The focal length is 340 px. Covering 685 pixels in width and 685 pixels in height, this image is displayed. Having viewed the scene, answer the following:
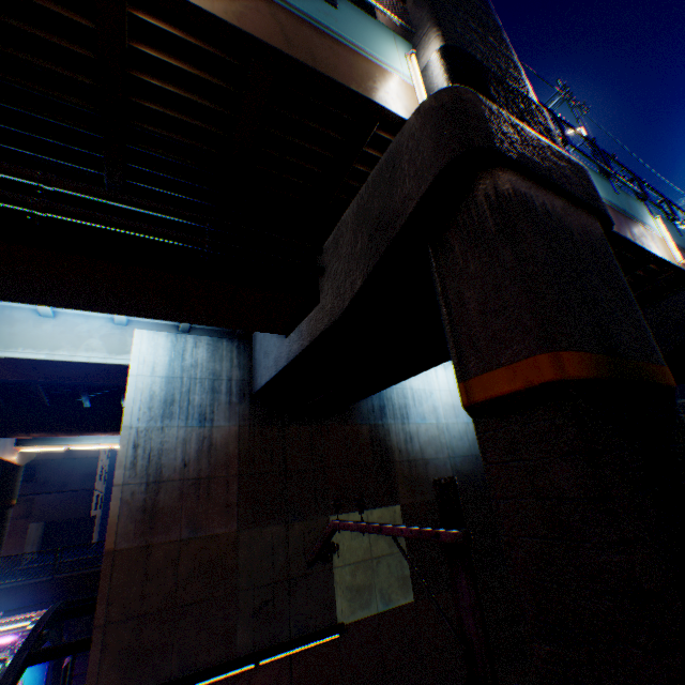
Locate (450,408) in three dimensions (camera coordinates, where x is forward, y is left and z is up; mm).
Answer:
(16078, -5050, -3090)

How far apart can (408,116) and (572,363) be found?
462 centimetres

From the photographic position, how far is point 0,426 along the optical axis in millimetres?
16516

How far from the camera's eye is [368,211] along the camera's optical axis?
6.27 meters

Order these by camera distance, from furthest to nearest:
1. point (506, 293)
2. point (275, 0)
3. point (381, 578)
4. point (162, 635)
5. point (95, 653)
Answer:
1. point (381, 578)
2. point (162, 635)
3. point (95, 653)
4. point (275, 0)
5. point (506, 293)

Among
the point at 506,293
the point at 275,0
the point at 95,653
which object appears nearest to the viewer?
the point at 506,293

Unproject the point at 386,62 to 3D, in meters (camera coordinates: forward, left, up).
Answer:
(5.94, -0.77, 4.85)

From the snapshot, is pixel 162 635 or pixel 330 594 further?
pixel 330 594

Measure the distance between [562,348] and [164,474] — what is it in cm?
1009

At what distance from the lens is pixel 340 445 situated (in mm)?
12586

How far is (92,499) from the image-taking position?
3347 cm

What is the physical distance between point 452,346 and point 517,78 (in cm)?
650

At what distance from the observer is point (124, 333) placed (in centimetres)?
1048

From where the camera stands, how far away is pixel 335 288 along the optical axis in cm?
711

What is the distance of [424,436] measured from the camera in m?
14.7

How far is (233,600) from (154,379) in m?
6.59

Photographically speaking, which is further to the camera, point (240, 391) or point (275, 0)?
point (240, 391)

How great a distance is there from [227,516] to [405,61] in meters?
11.8

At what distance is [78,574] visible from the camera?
54.1ft

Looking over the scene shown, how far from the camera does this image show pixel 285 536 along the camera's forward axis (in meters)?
10.5

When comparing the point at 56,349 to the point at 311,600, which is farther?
the point at 311,600

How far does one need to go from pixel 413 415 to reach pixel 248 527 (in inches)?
309

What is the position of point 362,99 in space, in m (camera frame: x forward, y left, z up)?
(5.20, -0.30, 3.70)
